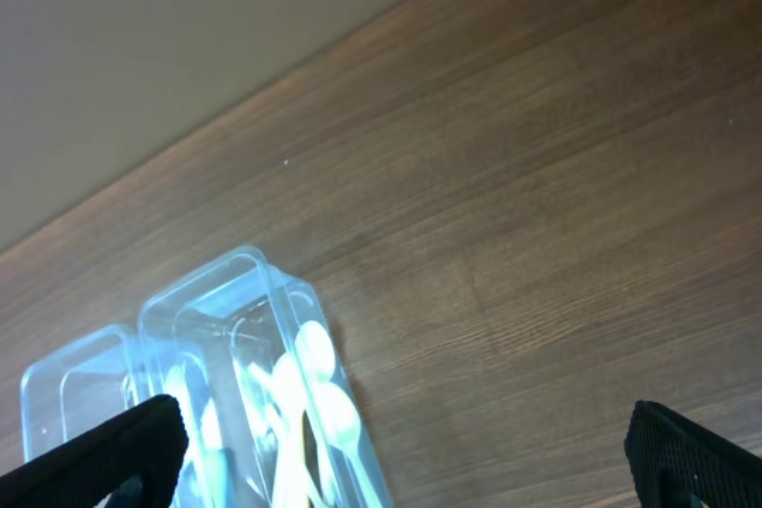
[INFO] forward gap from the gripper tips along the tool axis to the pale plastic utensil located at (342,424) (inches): 9.3
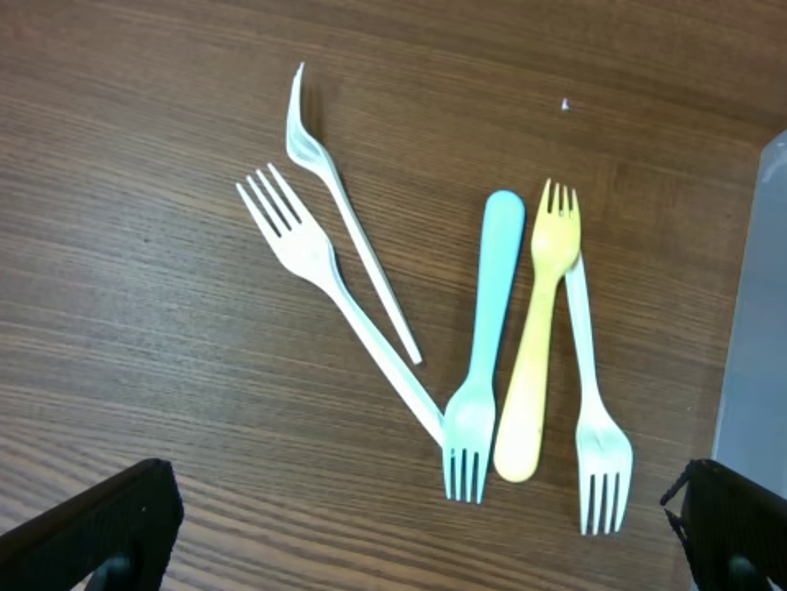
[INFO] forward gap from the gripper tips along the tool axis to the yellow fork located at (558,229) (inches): 7.8
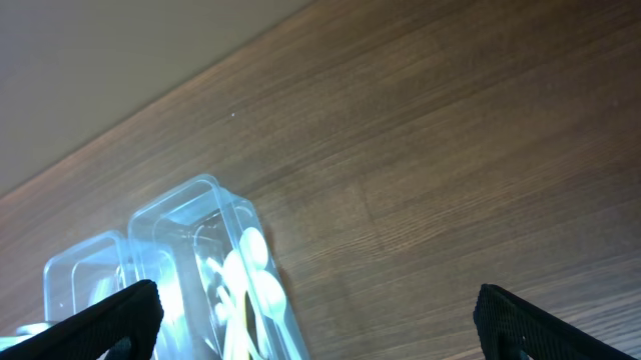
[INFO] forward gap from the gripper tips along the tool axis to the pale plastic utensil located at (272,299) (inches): 9.3
